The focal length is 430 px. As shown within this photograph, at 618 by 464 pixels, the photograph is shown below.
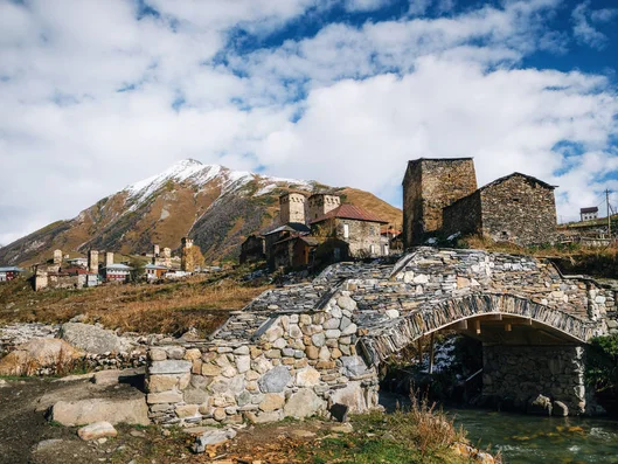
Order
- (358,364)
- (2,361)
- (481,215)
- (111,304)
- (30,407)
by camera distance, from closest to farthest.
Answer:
(30,407)
(358,364)
(2,361)
(481,215)
(111,304)

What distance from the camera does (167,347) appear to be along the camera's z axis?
22.2 ft

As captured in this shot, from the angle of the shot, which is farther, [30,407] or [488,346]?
[488,346]

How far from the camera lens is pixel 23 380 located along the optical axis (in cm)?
861

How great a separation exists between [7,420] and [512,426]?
11.7 meters

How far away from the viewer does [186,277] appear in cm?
4808

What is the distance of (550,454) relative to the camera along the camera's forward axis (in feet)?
30.9

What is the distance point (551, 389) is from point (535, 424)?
1412 mm

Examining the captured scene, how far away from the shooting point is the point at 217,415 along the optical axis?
268 inches

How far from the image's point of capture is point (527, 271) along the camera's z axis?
10.6m

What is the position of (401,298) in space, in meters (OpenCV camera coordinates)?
(1.96, 1.42, 8.98)

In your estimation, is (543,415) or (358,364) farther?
(543,415)

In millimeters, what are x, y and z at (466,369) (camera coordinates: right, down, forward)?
(6186, 5408, 16496)

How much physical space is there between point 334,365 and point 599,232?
76.0ft

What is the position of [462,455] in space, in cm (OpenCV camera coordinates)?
(242, 353, 665)

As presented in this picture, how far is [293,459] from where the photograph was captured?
5413 mm

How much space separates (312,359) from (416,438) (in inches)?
86.1

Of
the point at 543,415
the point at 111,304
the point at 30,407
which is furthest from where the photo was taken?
the point at 111,304

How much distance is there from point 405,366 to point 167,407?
13.4 meters

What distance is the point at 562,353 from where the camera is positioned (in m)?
12.0

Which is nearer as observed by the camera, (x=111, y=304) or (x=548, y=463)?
(x=548, y=463)

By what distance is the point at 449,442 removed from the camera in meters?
6.78

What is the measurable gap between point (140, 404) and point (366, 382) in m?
4.10
